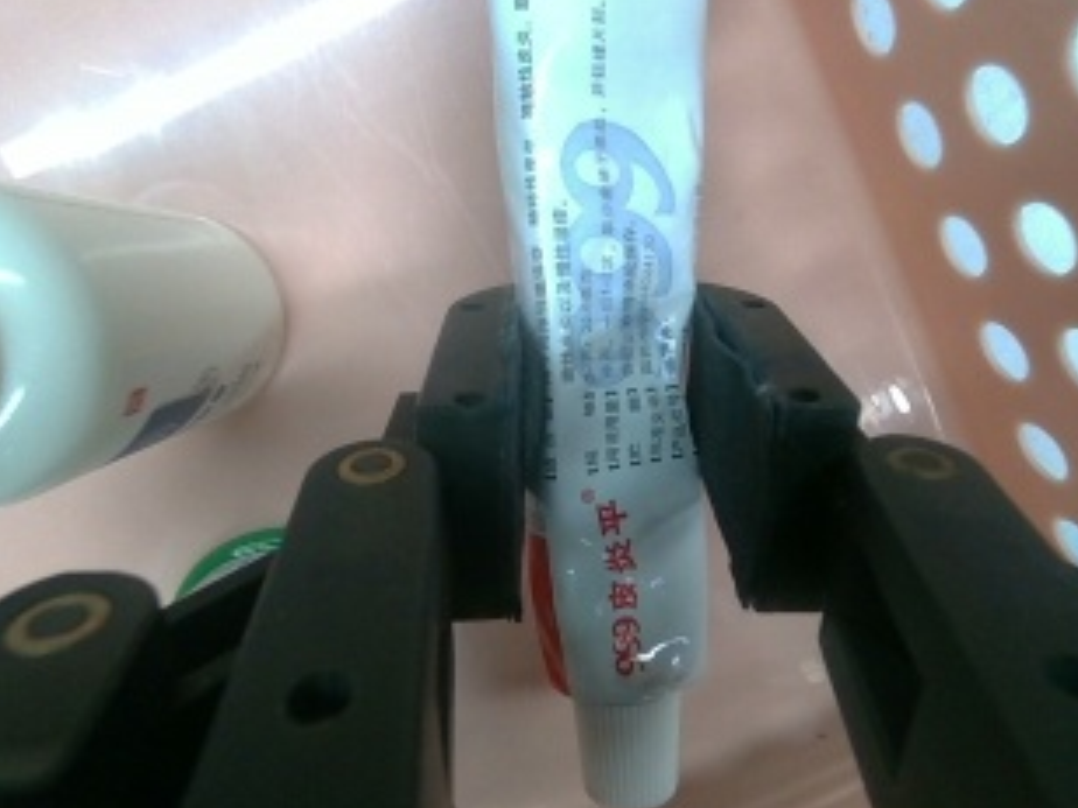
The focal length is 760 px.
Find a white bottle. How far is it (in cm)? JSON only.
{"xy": [36, 362], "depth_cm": 6.4}
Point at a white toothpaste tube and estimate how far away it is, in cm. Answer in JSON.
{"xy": [607, 330], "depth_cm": 9.4}
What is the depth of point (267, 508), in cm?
12.2
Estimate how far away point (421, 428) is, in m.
0.078
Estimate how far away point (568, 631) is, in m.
0.098
